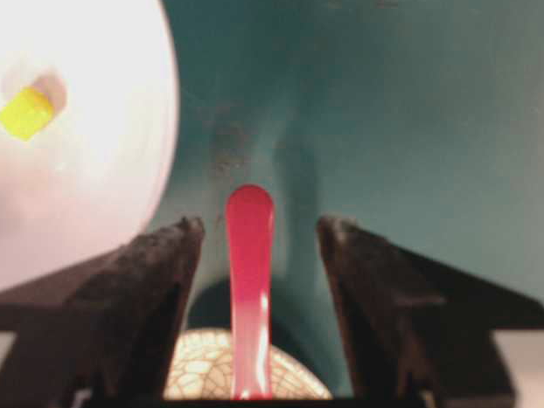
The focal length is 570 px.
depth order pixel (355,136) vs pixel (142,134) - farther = pixel (355,136)
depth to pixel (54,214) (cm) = 20.6
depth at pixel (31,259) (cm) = 19.3
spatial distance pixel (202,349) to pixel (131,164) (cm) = 7.4
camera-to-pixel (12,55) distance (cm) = 21.2
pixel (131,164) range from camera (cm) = 18.2
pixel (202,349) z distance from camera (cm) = 20.8
